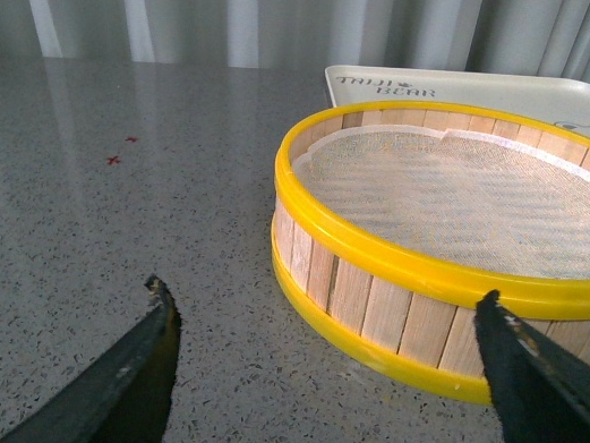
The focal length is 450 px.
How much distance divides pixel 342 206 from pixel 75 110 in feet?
1.19

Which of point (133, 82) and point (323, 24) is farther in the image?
point (323, 24)

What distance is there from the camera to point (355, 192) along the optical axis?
304mm

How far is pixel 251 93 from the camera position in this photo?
1.894ft

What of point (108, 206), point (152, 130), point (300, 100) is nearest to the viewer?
point (108, 206)

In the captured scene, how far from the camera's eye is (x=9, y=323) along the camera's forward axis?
22.5 centimetres

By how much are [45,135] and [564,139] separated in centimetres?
44.7

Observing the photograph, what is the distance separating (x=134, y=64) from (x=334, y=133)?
1.574 feet

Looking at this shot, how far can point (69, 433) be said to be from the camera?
61 mm

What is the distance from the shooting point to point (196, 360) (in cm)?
21.3

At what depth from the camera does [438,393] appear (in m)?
0.20

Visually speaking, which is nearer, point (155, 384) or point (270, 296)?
point (155, 384)

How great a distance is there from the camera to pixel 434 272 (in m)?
0.18

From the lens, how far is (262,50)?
672mm

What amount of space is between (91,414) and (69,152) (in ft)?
1.28

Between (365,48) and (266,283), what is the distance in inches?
20.40

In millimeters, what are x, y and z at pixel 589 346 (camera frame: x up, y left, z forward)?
(-51, -121, 187)

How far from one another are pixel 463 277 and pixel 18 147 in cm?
40.0

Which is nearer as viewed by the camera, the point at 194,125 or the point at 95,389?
the point at 95,389

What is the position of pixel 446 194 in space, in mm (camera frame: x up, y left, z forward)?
(19, -103, 309)

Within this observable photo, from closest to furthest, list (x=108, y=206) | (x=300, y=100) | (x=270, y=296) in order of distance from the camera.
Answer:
(x=270, y=296)
(x=108, y=206)
(x=300, y=100)

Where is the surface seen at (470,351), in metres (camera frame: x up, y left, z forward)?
(-0.054, -0.073, 0.189)

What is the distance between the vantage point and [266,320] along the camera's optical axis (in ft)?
0.78
